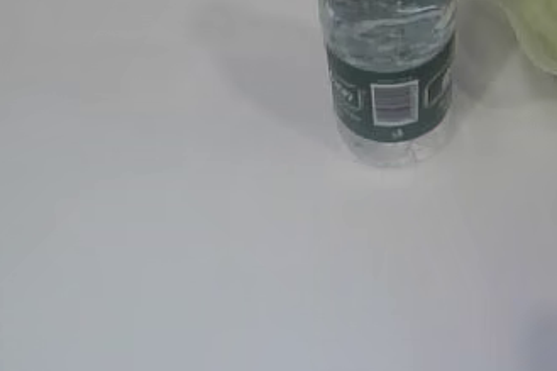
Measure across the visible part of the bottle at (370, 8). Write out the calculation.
Physical size ≈ 5.6 cm
Endpoints: (319, 8), (454, 8)
Size in pixels = 454 - 319 = 135 px
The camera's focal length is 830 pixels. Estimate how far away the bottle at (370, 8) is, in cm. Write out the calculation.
Depth = focal length * physical size / size in pixels = 830 * 5.6 / 135 = 34.4 cm
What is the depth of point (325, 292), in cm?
39.3
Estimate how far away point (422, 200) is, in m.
0.41
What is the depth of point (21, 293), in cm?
41.7
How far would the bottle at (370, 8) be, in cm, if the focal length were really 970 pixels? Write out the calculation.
Depth = focal length * physical size / size in pixels = 970 * 5.6 / 135 = 40.2 cm
